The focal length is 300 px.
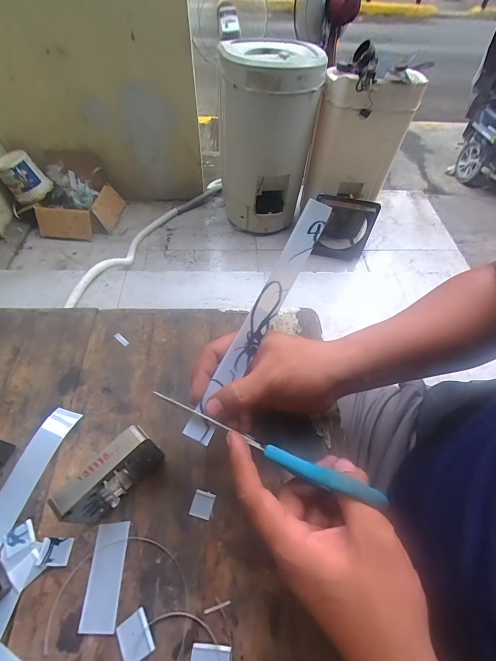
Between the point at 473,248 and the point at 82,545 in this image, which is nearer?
the point at 82,545

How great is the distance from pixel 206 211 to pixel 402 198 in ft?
4.382

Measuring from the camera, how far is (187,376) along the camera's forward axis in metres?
0.341

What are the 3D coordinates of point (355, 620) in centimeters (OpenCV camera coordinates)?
(5.8, 15.8, 16.5)

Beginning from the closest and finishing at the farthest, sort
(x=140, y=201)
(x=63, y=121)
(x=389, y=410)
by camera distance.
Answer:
(x=389, y=410)
(x=63, y=121)
(x=140, y=201)

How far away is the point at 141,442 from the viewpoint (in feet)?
0.757

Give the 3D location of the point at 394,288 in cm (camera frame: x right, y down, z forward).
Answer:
(63.3, -18.1, 131.2)

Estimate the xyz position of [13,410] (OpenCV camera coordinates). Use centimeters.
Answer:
(-24.2, 8.3, 31.3)

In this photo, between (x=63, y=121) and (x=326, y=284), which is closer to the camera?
(x=326, y=284)

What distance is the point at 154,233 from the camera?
1.781 meters

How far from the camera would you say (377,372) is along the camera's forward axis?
28.5 centimetres

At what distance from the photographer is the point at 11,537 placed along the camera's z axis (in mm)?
253

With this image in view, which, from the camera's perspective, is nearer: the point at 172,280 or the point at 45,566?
the point at 45,566

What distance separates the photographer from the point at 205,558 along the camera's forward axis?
0.253 meters

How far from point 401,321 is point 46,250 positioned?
1.920 m

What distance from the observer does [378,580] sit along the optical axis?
0.169m

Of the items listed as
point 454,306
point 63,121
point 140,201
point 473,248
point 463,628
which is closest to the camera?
point 463,628

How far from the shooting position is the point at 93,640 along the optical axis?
224 millimetres

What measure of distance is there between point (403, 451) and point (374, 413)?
7.3 cm

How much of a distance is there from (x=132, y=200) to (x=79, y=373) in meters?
1.947

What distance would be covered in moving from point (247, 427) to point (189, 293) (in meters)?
1.076

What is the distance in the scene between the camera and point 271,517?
0.203m

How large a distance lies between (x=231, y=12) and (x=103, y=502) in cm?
243.3
